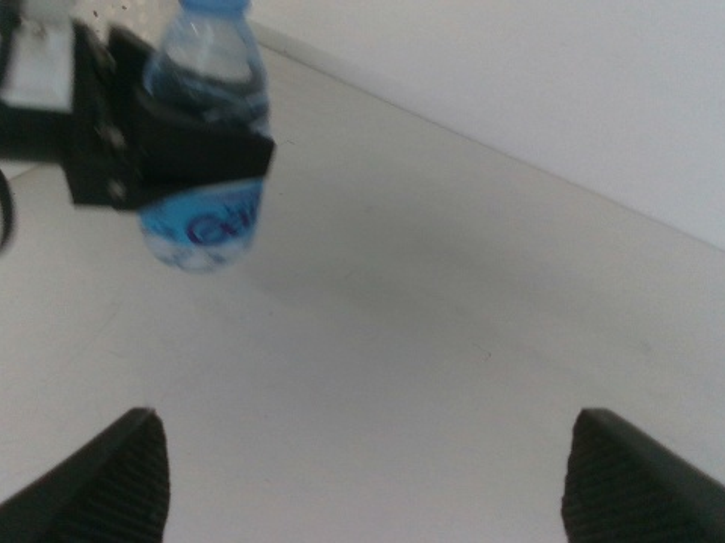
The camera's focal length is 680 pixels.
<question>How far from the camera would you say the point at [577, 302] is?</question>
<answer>49.0 centimetres</answer>
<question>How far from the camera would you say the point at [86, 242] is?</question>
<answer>50.0 centimetres</answer>
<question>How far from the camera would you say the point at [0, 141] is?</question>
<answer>27.1 centimetres</answer>
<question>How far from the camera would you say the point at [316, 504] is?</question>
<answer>36.9 centimetres</answer>
